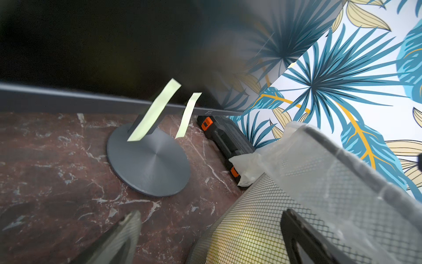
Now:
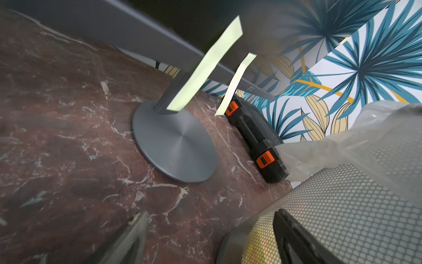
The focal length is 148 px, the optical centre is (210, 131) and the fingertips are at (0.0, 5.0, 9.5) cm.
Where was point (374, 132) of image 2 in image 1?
[281, 146]
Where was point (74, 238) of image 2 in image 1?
[51, 254]
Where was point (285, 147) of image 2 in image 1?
[235, 159]
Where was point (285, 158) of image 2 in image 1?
[237, 168]
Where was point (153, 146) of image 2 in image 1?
[127, 166]
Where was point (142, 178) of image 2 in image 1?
[115, 196]
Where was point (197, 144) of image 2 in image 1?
[171, 161]
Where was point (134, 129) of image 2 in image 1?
[108, 152]
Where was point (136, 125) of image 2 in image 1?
[111, 149]
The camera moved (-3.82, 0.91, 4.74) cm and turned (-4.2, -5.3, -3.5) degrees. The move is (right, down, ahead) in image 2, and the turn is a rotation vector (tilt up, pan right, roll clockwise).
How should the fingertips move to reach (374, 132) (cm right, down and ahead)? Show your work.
Match in image 1: (281, 146)
Lens distortion: small
With the camera's turn undone = (281, 146) rotated by (4.2, 5.3, 3.5) degrees = (297, 141)
Disparity in x = 297 - 374 = -77 px
Pixels from centre = 297 - 210 = 87 px
Depth = (focal length × move right - pixels from centre × move ahead) / disparity = (148 × (-3.82) - 87 × 4.74) / (-77) = (-565.36 - 412.38) / (-77) = -977.74 / (-77) = 12.7 cm
Right of the camera = (x - centre x) × depth / focal length = (374 - 210) × 12.7 / 148 = 14.1 cm
Down from the camera = (y - centre y) × depth / focal length = (132 - 131) × 12.7 / 148 = 0.1 cm
Offset = (right, down, depth) - fingertips = (14.1, 0.1, 12.7) - (0.0, 5.0, 9.5) = (14.1, -4.9, 3.2) cm
Between the fingers? no
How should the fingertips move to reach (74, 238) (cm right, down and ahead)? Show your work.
Match in image 1: (51, 254)
Lens distortion: small, but non-square pixels can throw off triangulation
Estimated depth ≈ 13.6 cm
Right of the camera ≈ -12.6 cm
Down from the camera ≈ 9.3 cm
Offset = (right, down, depth) - fingertips = (-12.6, 9.3, 13.6) - (0.0, 5.0, 9.5) = (-12.6, 4.3, 4.1) cm
Between the fingers? no
